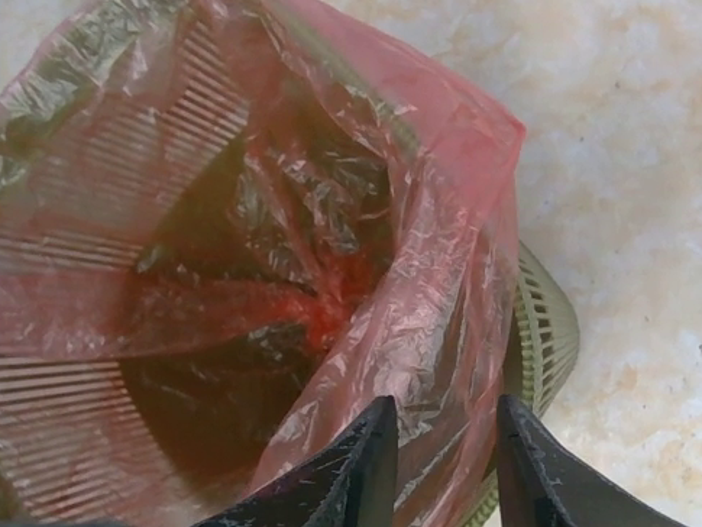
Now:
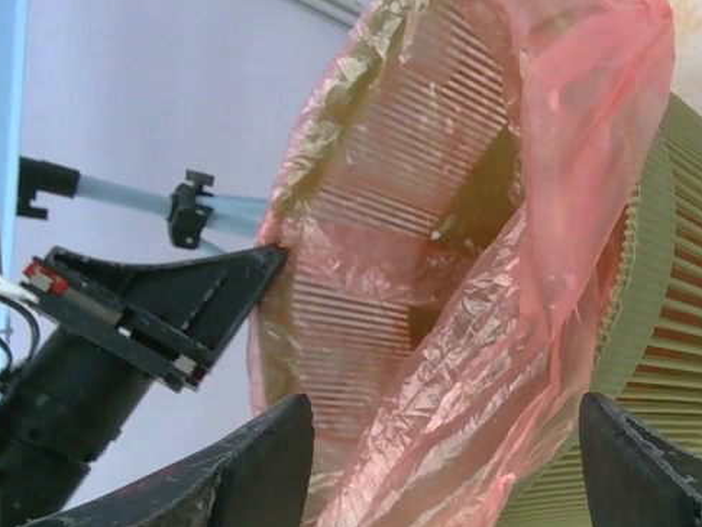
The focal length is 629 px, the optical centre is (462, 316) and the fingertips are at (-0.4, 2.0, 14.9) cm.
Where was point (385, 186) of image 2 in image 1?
[85, 222]
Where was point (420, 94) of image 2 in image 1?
[137, 121]
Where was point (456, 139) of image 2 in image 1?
[172, 165]
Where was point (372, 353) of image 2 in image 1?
[96, 422]
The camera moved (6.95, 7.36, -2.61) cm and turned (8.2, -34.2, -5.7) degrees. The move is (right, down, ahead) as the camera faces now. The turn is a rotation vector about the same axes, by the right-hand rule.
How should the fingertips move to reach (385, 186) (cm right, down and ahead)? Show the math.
Match in image 1: (85, 222)
Lens distortion: small
With the camera's turn undone = (85, 222) rotated by (-8.2, 34.2, 5.7) degrees = (505, 308)
Shift in y = 308 - 186 = 122 px
Pixels from centre = 308 - 316 = -8 px
Depth = (focal length * move down - pixels from centre * move ahead) / shift = (629 * 7.36 - (-8) * (-2.61)) / 122 = (4629.44 - 20.88) / 122 = 4608.56 / 122 = 37.8 cm
Right of the camera = (x - centre x) * depth / focal length = (385 - 462) * 37.8 / 629 = -4.6 cm
Down from the camera = (y - centre y) * depth / focal length = (186 - 316) * 37.8 / 629 = -7.8 cm
From the fingertips = (right, down, depth) - fingertips = (-4.6, -7.8, 37.8) - (-0.4, 2.0, 14.9) = (-4.2, -9.8, 22.9) cm
Between the fingers? no
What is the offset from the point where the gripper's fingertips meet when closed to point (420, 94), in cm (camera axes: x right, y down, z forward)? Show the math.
Match in image 1: (137, 121)
Lens distortion: small
With the camera's turn undone = (137, 121) rotated by (-8.2, 34.2, 5.7) degrees = (555, 223)
Shift in x = 555 - 420 = 135 px
Pixels from centre = 555 - 462 = 93 px
Depth = (focal length * move right - pixels from centre * move ahead) / shift = (629 * 6.95 - 93 * (-2.61)) / 135 = (4371.55 - (-242.73)) / 135 = 4614.28 / 135 = 34.2 cm
Right of the camera = (x - centre x) * depth / focal length = (420 - 462) * 34.2 / 629 = -2.3 cm
Down from the camera = (y - centre y) * depth / focal length = (94 - 316) * 34.2 / 629 = -12.1 cm
From the fingertips = (right, down, depth) - fingertips = (-2.3, -12.1, 34.2) - (-0.4, 2.0, 14.9) = (-1.9, -14.1, 19.3) cm
Between the fingers? no
